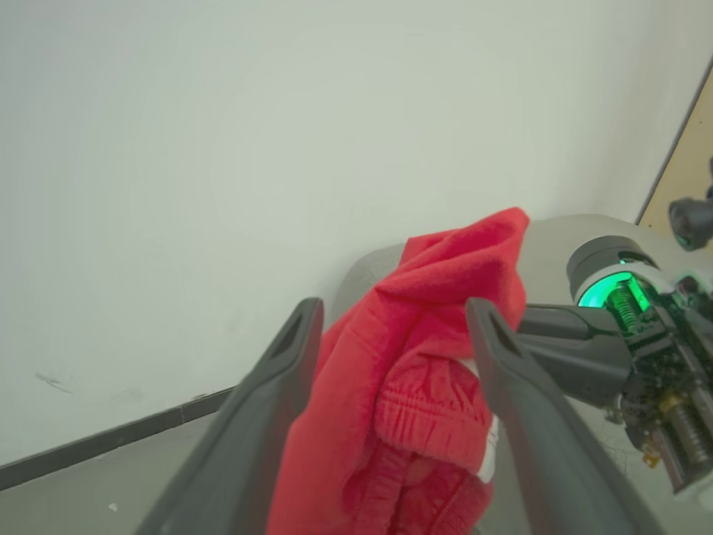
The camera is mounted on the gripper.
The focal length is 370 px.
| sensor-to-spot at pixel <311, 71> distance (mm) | 527 |
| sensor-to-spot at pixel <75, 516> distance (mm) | 559 |
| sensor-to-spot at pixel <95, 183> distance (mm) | 469 |
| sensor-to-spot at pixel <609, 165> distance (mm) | 1137 |
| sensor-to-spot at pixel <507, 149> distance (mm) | 820 |
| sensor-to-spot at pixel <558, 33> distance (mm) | 730 |
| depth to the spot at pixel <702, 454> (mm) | 103 |
